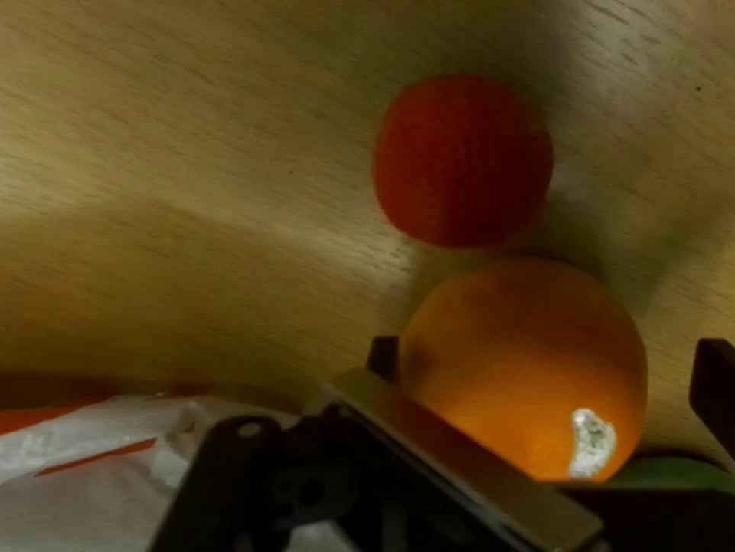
1. I'm about to grab the small red fruit located at (462, 160). How wide is it?
A: 44 millimetres
B: 28 millimetres
A
2. Quick check: how far is the small red fruit located at (462, 160) from the orange round fruit located at (525, 360)?
A: 161 millimetres
B: 76 millimetres
C: 53 millimetres
D: 111 millimetres
C
